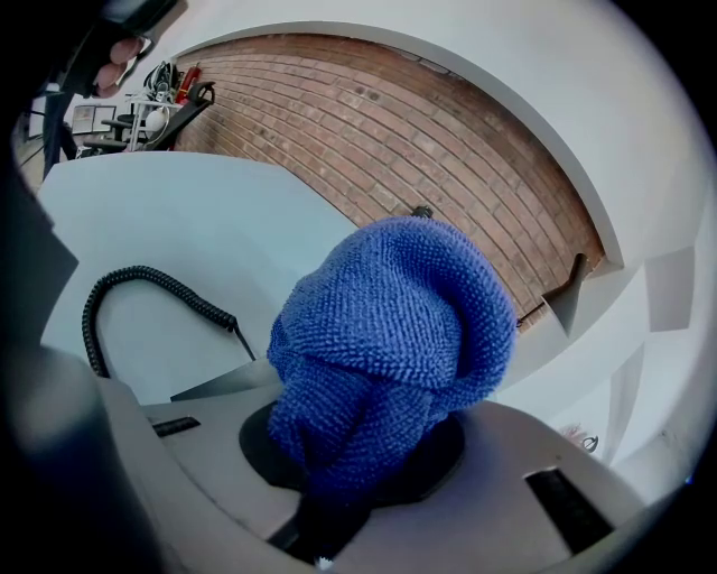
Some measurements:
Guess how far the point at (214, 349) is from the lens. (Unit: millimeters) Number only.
118
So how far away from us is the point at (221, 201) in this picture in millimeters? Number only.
250
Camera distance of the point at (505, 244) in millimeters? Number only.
458
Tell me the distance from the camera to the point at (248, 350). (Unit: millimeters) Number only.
135
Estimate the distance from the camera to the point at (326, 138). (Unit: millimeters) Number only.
535
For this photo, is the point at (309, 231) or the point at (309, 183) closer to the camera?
point at (309, 231)
